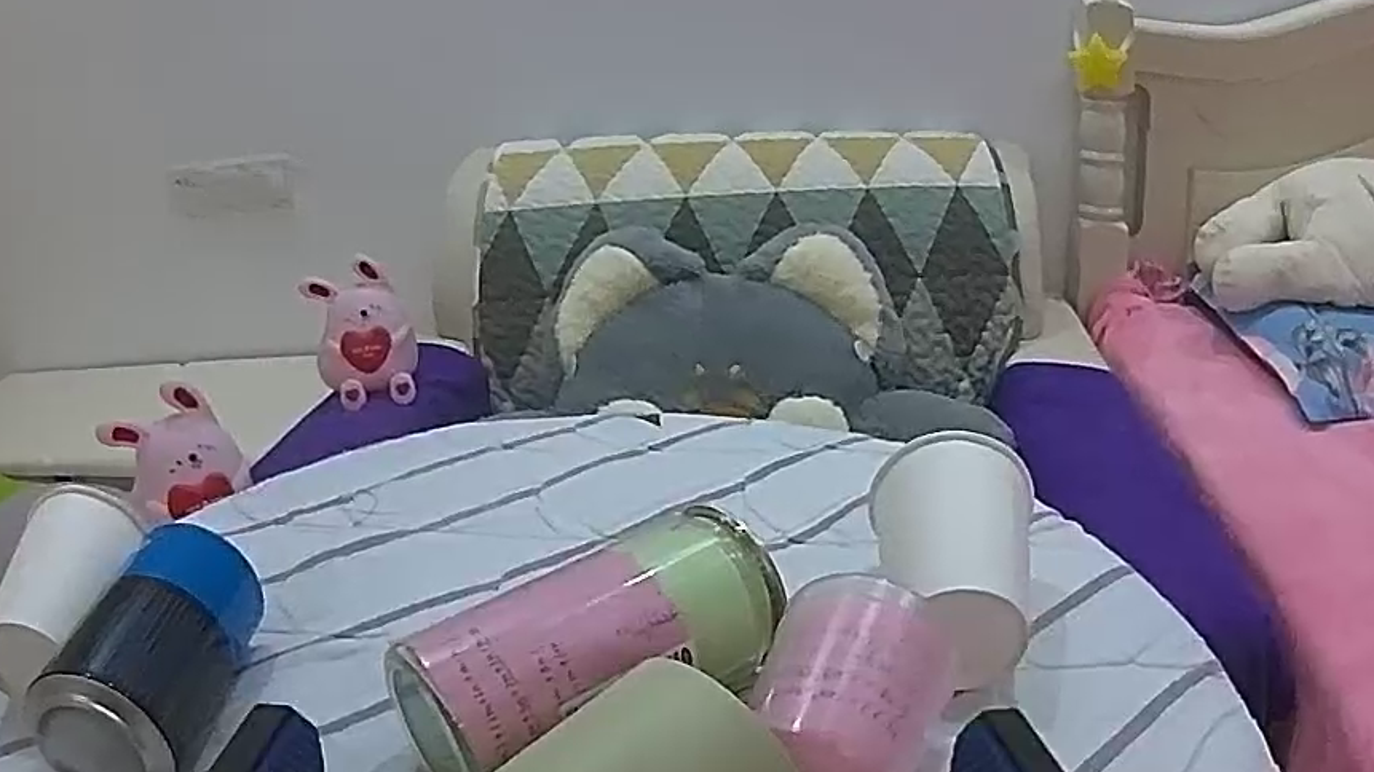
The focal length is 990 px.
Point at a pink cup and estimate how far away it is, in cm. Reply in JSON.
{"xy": [857, 672], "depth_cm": 28.8}
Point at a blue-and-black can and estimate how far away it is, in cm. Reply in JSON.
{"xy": [131, 694], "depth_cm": 30.6}
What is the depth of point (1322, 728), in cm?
53.3
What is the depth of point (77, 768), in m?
0.31
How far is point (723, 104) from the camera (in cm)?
125.1
